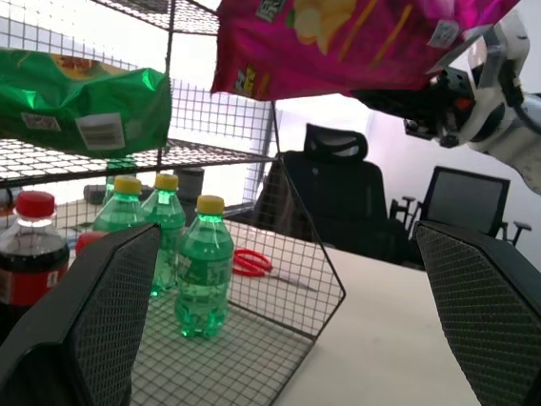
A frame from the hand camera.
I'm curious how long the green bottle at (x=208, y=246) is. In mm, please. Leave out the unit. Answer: 156
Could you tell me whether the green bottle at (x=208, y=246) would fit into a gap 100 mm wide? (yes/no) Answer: Yes
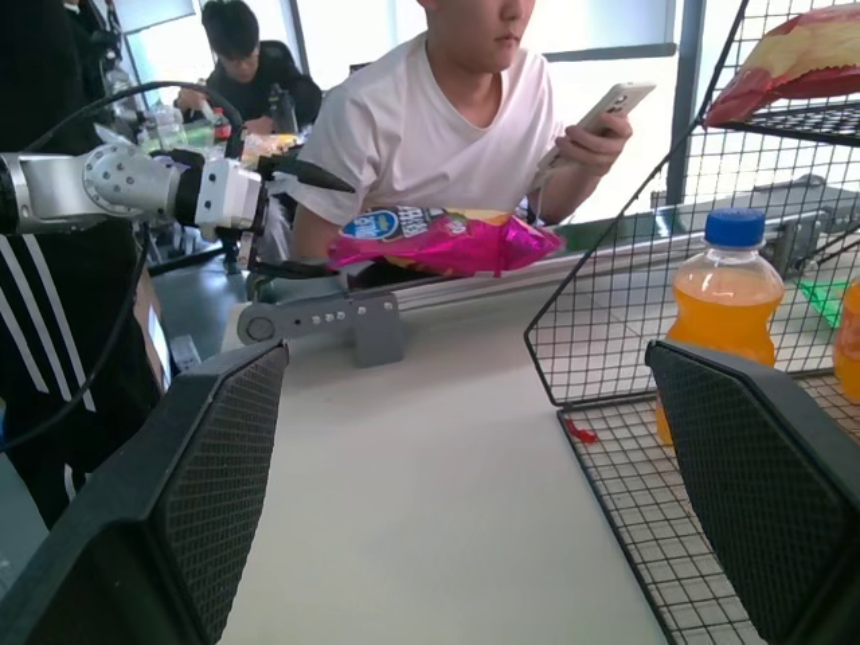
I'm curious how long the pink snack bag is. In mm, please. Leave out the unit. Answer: 202
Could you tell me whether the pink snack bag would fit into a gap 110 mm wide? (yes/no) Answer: Yes
